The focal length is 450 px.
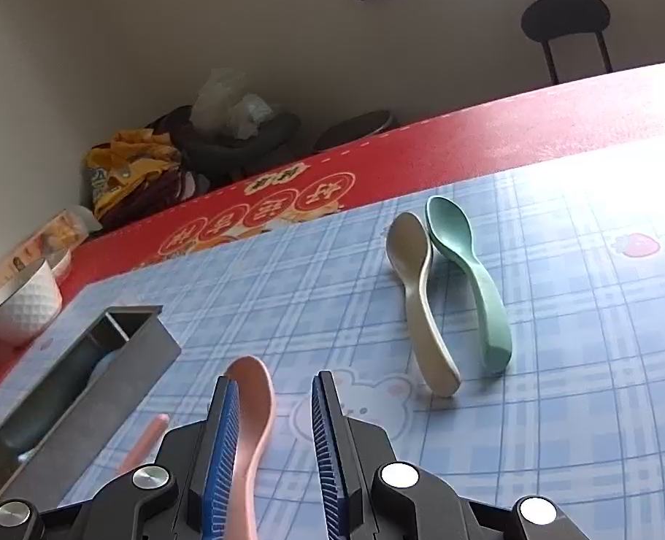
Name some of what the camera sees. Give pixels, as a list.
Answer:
- pink spoon (247,501)

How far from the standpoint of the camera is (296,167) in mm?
612

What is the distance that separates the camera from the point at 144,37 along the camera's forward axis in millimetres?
1259

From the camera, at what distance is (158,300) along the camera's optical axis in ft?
1.445

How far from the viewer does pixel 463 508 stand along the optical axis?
7.4 cm

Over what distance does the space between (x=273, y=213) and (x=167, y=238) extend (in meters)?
0.196

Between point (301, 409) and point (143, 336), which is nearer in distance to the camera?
point (301, 409)

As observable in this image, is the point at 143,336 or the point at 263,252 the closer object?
the point at 143,336

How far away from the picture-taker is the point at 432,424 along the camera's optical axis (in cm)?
19.2

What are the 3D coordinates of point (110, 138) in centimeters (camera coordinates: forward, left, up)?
(118.9, 64.9, 40.2)

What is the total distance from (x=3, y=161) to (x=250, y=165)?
645mm

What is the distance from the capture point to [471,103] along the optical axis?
3.797ft

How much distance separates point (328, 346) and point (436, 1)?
1110 millimetres

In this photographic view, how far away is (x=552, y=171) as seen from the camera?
32.2 centimetres

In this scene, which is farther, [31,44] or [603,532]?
[31,44]

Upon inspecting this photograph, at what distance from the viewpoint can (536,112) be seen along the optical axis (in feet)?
1.400

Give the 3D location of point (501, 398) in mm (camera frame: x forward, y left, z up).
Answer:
(187, -77, -56)

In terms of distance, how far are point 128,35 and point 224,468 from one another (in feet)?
5.183
